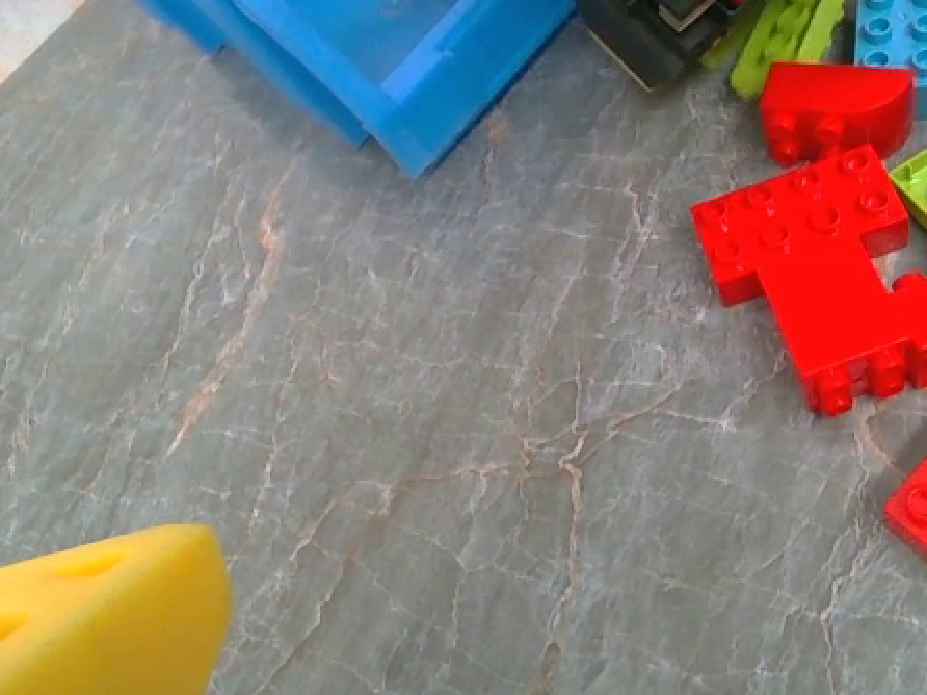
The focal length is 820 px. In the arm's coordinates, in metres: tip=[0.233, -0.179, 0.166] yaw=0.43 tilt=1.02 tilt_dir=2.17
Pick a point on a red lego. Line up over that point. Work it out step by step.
Red lego: pixel (824, 109)
Where the gripper would land: (760, 674)
Gap right in the picture ≈ 0.044 m
Gap up in the picture ≈ 0.163 m
Picture right, in the arm's axes = (cos(yaw), sin(yaw)) = (cos(0.43), sin(0.43)) = (0.909, 0.417)
Picture up, in the arm's axes = (-sin(yaw), cos(yaw)) = (-0.417, 0.909)
Move = gap right × picture right + gap up × picture up = 0.044 × (0.909, 0.417) + 0.163 × (-0.417, 0.909) = (-0.028, 0.167) m
New position = tip + move = (0.233, -0.179) + (-0.028, 0.167) = (0.205, -0.012) m
Distance to move = √((-0.028)² + 0.167²) = 0.169 m
Lined up before the move (within 0.02 m)? 0.169 ≥ 0.02, so no
